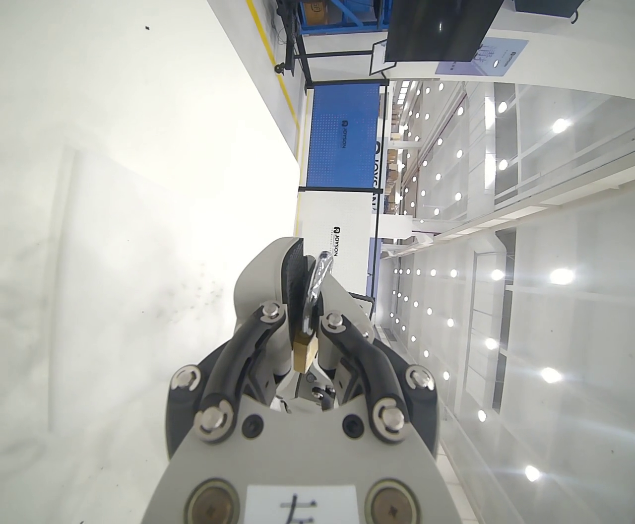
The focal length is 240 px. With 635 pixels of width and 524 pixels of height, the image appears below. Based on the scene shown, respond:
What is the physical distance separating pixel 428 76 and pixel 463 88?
2.274 m

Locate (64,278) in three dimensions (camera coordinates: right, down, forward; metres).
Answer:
(-0.164, 0.010, 0.149)

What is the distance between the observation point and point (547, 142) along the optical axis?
3.079m

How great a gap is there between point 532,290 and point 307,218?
11.711 feet

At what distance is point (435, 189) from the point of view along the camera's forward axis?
17.755 ft

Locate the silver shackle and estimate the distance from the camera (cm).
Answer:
(318, 283), 11.5 cm

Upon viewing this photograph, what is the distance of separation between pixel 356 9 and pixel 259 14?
1.177m

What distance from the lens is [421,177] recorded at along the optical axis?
5868 millimetres

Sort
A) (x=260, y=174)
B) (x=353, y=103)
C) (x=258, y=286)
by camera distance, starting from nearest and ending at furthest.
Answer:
(x=258, y=286) < (x=260, y=174) < (x=353, y=103)

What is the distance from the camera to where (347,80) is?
299.3 cm

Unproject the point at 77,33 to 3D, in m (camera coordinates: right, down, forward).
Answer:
(-0.149, -0.148, 0.130)

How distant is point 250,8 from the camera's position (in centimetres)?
149.2

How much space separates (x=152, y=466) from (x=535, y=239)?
4903mm

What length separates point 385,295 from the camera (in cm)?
670.0

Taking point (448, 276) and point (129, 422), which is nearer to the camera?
point (129, 422)

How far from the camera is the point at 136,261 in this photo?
203 millimetres

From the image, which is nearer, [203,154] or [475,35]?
[203,154]

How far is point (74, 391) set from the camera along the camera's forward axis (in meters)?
0.161
